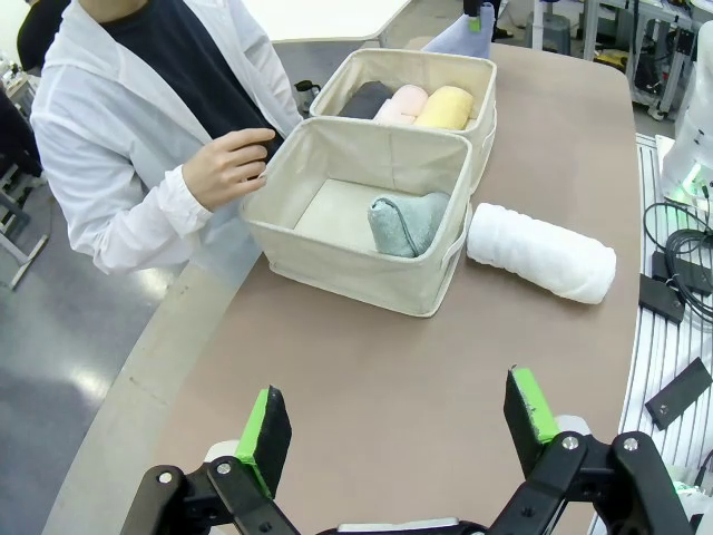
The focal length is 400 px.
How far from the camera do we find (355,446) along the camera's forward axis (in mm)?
474

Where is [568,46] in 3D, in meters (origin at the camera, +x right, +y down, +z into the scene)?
(1.335, -1.420, 2.003)

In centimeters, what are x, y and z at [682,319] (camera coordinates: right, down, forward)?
(60.8, 8.6, 57.2)

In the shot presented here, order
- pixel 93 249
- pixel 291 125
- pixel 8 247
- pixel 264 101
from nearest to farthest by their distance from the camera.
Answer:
1. pixel 93 249
2. pixel 264 101
3. pixel 291 125
4. pixel 8 247

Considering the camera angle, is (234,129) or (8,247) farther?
(8,247)

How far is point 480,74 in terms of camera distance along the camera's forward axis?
643 millimetres

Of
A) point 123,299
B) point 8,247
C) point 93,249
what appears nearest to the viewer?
point 93,249

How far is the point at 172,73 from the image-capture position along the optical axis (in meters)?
0.491

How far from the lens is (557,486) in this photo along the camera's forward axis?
70 millimetres

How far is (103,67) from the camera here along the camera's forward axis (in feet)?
1.347

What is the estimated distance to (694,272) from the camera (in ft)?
1.992

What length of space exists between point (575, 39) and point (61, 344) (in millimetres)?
3994

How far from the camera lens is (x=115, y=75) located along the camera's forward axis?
42.3 centimetres

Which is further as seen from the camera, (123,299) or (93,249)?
(123,299)

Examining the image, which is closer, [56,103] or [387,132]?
[56,103]

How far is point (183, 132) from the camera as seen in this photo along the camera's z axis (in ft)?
1.732

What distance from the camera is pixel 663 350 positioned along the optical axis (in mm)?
572

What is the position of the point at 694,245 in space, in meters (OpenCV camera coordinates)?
(0.723, -0.058, 0.643)

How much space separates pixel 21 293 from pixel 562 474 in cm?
309.6

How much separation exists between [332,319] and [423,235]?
0.593 ft

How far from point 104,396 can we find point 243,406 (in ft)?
4.903

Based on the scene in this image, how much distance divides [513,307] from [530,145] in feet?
1.128

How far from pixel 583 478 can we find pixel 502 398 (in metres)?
0.424
